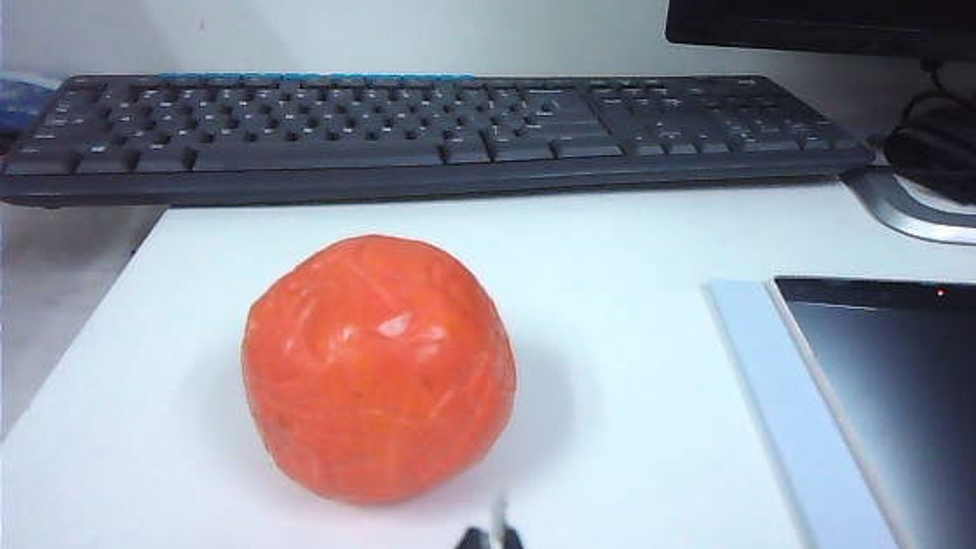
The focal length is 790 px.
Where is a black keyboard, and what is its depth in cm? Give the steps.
Position in the image: (436, 131)
Edges: (18, 141), (858, 141)
Size in the image = 858 - 18 = 840 px
True size ≈ 43.2 cm
Depth = focal length * true size / size in the image = 790 * 43.2 / 840 = 40.6 cm
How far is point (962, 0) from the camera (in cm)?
40.1
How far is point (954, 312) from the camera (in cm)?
34.8
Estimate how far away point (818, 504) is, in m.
0.24
